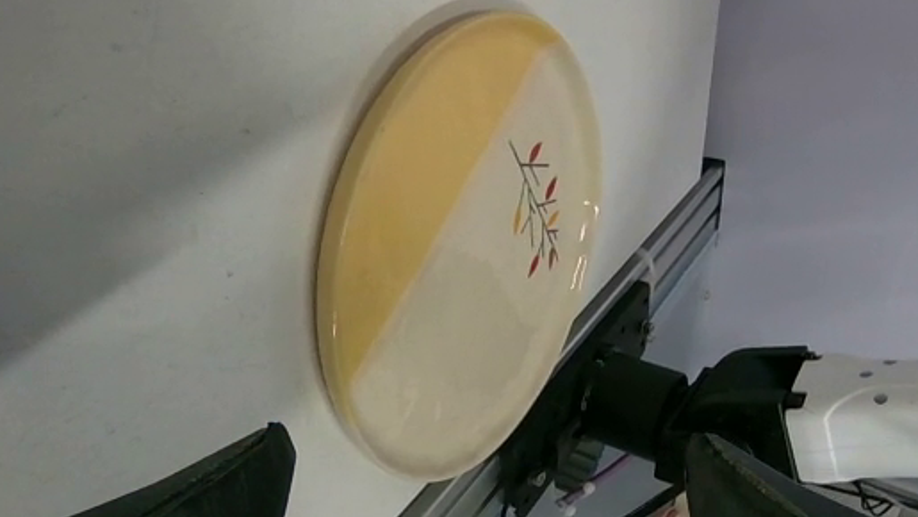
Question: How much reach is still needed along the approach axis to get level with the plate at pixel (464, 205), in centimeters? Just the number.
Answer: 15.6

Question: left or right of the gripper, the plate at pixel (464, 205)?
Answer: left

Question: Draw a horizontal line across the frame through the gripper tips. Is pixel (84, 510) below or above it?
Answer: below

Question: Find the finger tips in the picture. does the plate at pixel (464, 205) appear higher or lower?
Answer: higher

